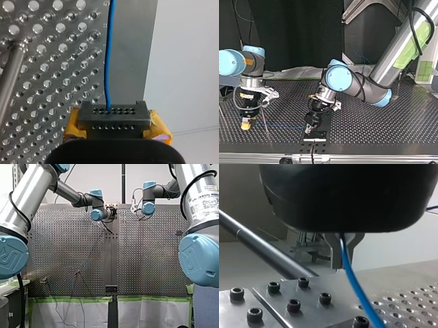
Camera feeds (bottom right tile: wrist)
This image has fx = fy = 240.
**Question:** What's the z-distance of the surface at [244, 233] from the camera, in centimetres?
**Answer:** approximately 43.6 centimetres

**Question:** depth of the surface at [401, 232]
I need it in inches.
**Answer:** approximately 55.0 inches

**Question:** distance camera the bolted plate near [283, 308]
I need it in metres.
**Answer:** approximately 0.175 metres

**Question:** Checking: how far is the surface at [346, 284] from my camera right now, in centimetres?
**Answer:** approximately 24.0 centimetres

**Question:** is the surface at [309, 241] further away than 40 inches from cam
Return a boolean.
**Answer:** true

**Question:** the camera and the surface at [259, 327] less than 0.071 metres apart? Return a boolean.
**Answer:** false

